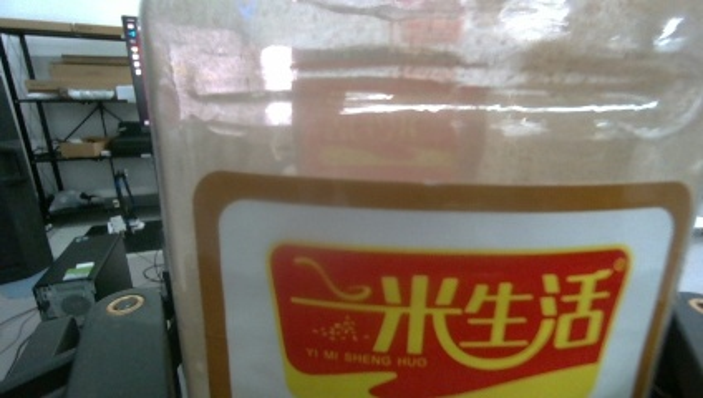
camera-to-spot at (82, 291) distance (m) ... 1.1
the spot at (40, 223) camera range (m) ... 1.8
estimated depth of the spot at (2, 155) (m) ... 1.6
viewer distance to the spot at (48, 121) (m) ... 2.4
the spot at (83, 189) depth (m) ... 2.5
camera-to-spot at (27, 143) distance (m) ... 2.2
line length the spot at (40, 223) to the spot at (83, 189) (m) ... 0.8
